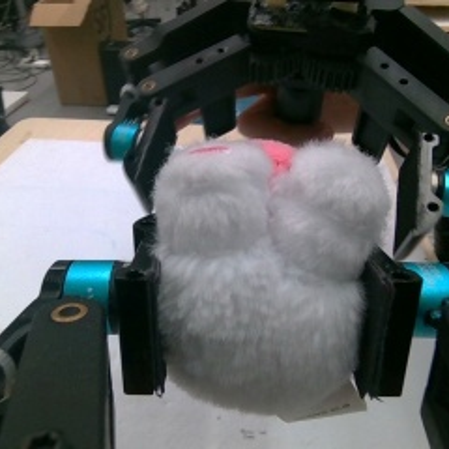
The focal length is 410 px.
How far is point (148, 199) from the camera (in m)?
0.152
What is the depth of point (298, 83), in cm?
17.5
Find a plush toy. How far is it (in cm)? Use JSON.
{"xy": [272, 210], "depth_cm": 8.1}
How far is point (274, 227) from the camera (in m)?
0.080
